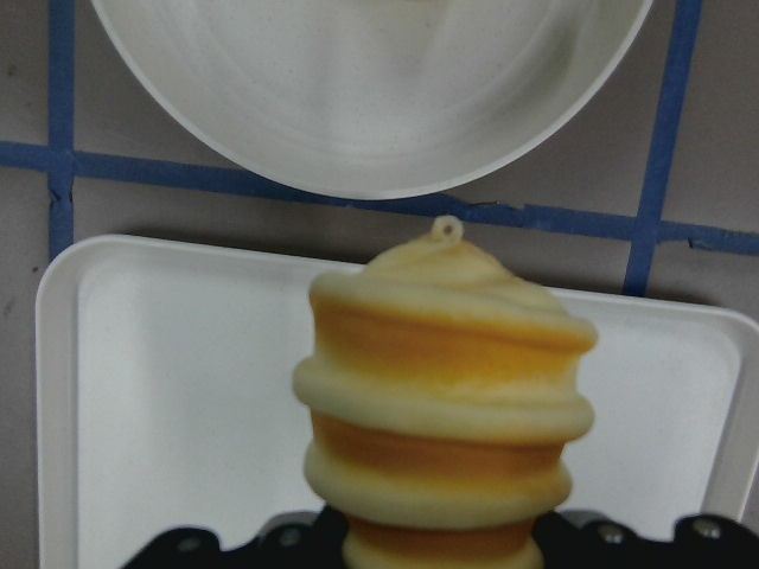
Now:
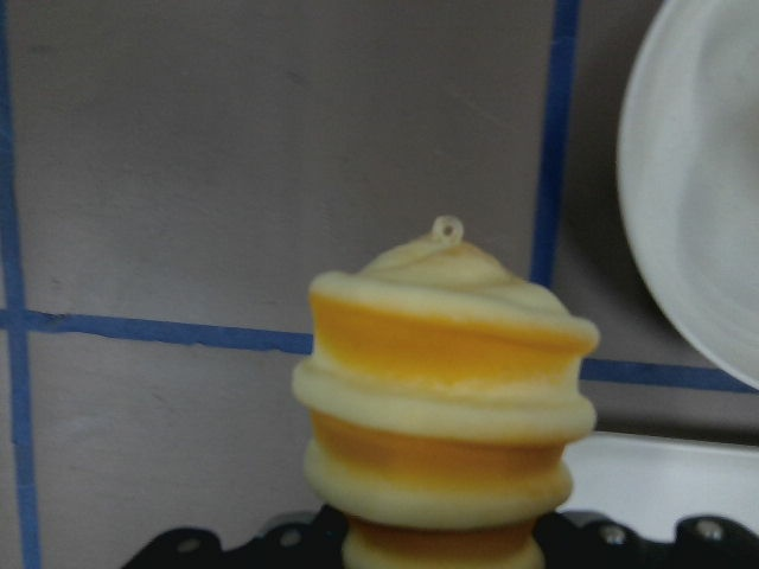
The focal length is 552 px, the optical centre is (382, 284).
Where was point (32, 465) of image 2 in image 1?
out of view
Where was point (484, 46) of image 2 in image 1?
out of view
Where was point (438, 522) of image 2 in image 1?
moved
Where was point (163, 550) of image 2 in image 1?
on the gripper
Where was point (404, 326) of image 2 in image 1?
moved
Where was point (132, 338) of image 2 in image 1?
out of view
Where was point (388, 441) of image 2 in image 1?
moved
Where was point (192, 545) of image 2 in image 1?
on the gripper
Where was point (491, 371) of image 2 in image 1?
moved
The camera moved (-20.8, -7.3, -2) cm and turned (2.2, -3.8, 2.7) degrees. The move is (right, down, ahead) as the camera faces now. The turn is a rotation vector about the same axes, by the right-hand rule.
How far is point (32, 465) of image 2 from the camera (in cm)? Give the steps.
In image 1: out of view, so can't triangulate
Depth ≈ 27.5 cm
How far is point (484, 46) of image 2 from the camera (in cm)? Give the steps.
In image 1: out of view, so can't triangulate
Depth ≈ 22.9 cm
